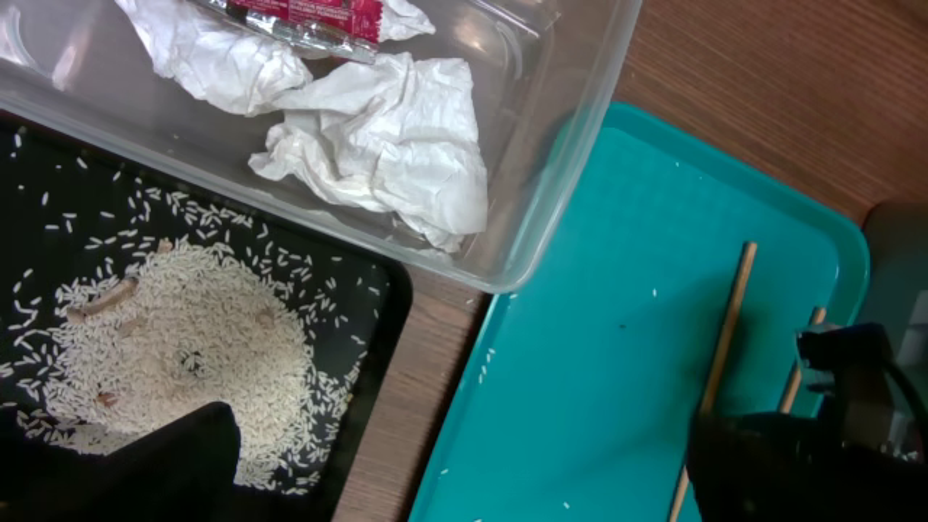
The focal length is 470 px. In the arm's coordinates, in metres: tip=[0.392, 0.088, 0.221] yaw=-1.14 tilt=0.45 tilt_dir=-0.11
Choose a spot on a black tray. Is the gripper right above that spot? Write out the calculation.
Black tray: pixel (39, 166)
Where the gripper would land: (382, 288)
Error right in the image ≈ -0.189 m
Error up in the image ≈ 0.074 m
Image right, in the arm's axes = (cos(yaw), sin(yaw)) = (cos(-1.14), sin(-1.14)) = (0.418, -0.909)
Image up, in the arm's axes = (-sin(yaw), cos(yaw)) = (0.909, 0.418)
Move = error right × image right + error up × image up = -0.189 × (0.418, -0.909) + 0.074 × (0.909, 0.418) = (-0.012, 0.203) m
Target = tip + move = (0.392, 0.088) + (-0.012, 0.203) = (0.380, 0.291) m
Distance to move = √((-0.012)² + 0.203²) = 0.203 m
Lined up (within 0.02 m)? 0.203 ≥ 0.02, so no
